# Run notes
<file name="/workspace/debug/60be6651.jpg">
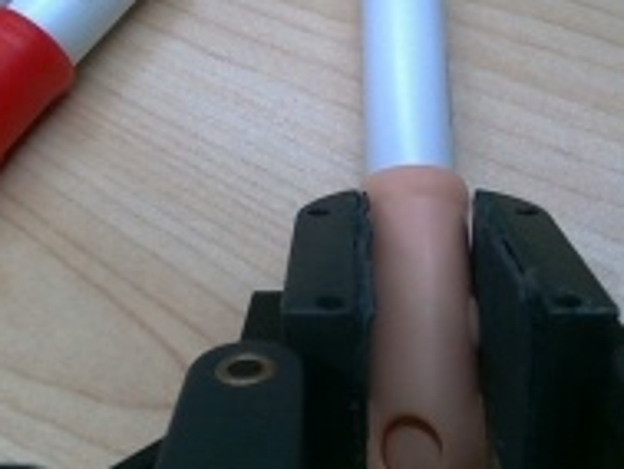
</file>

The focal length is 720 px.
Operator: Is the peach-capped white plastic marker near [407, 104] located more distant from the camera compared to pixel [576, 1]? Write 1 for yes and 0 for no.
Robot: 0
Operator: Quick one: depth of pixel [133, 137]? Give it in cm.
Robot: 13.0cm
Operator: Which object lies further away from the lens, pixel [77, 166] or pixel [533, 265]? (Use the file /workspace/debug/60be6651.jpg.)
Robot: Pixel [77, 166]
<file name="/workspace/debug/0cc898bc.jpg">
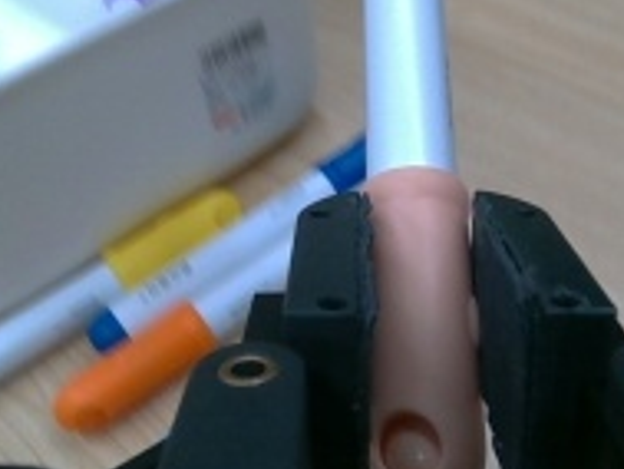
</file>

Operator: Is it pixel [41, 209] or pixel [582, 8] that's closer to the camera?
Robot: Pixel [41, 209]
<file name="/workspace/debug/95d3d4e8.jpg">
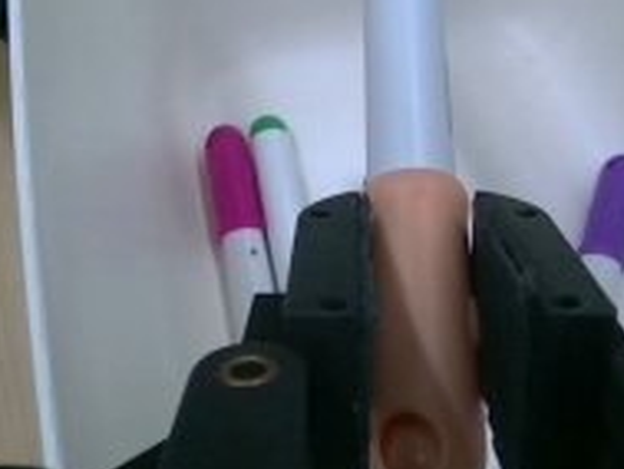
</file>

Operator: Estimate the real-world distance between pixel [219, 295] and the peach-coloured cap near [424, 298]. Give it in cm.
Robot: 16.2cm
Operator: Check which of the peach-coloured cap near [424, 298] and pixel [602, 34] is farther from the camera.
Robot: Pixel [602, 34]
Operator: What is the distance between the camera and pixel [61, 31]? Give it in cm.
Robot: 14.7cm
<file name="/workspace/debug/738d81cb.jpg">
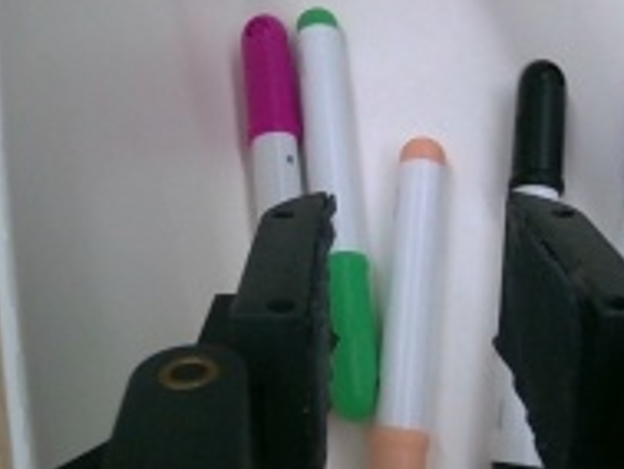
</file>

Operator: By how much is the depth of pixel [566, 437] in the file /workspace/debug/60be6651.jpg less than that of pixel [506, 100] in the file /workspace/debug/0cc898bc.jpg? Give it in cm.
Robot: 20.5cm
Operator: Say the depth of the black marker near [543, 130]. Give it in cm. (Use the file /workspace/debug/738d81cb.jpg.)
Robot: 22.1cm
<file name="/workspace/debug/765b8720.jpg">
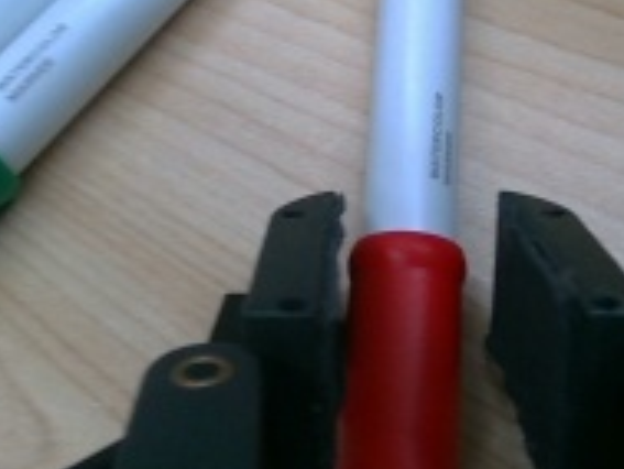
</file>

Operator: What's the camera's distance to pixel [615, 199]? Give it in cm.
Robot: 12.0cm
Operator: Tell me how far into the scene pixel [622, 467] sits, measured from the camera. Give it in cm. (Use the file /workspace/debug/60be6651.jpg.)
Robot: 6.7cm
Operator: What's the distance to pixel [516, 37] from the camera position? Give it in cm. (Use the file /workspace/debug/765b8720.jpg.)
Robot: 13.1cm
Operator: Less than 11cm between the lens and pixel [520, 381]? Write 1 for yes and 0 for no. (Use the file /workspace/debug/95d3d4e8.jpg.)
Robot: 1
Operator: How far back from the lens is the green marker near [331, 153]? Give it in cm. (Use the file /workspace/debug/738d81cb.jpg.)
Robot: 22.9cm
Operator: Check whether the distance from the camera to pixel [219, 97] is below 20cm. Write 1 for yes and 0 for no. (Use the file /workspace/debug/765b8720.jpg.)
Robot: 1
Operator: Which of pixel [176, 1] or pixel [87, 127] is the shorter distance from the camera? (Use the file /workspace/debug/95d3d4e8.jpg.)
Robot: Pixel [87, 127]
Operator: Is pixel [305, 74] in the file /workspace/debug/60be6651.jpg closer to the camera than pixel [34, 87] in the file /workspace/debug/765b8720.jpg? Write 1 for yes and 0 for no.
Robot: 0
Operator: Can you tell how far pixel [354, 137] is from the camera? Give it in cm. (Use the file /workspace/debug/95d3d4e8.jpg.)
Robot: 27.9cm
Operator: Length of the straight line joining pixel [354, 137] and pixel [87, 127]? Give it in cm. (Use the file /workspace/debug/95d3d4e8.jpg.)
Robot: 14.4cm
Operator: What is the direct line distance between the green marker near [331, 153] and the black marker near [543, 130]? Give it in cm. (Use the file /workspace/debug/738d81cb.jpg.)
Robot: 6.7cm
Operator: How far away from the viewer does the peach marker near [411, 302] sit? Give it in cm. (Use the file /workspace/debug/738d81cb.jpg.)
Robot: 21.4cm
